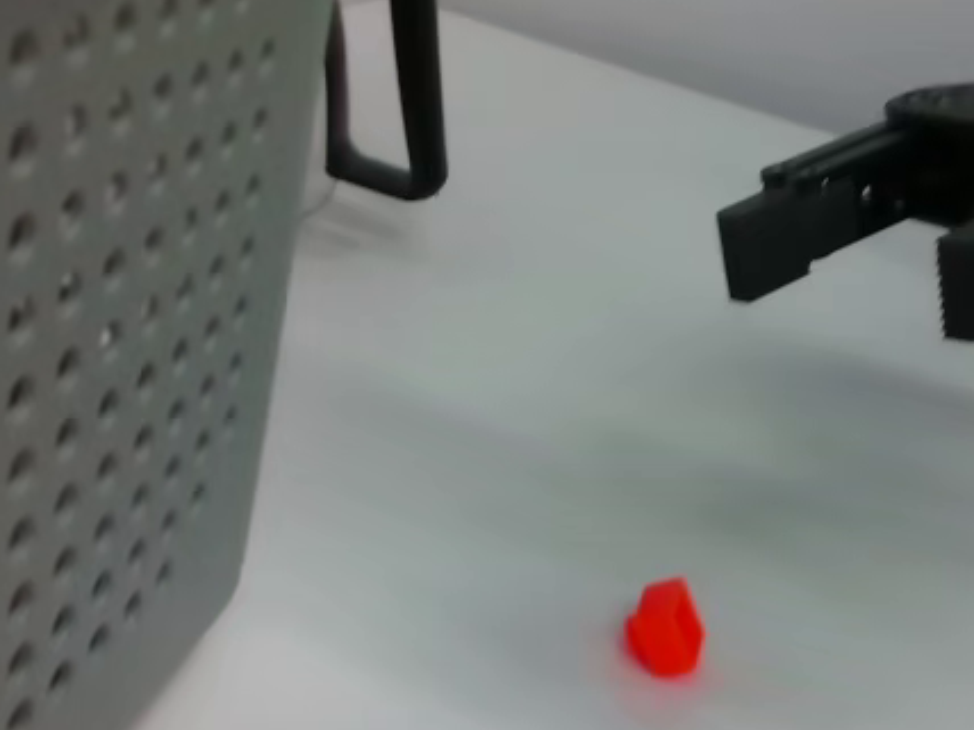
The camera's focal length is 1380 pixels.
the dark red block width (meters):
0.017
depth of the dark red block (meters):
0.300
